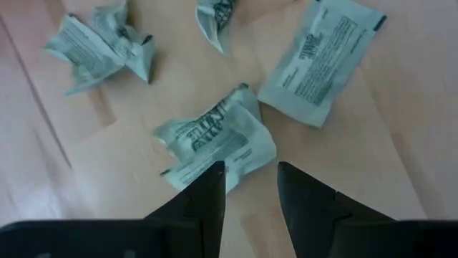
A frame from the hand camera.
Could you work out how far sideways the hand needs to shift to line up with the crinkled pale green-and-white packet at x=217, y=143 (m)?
Left: 0.017 m

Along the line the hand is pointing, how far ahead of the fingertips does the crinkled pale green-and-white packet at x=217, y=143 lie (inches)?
0.5 in

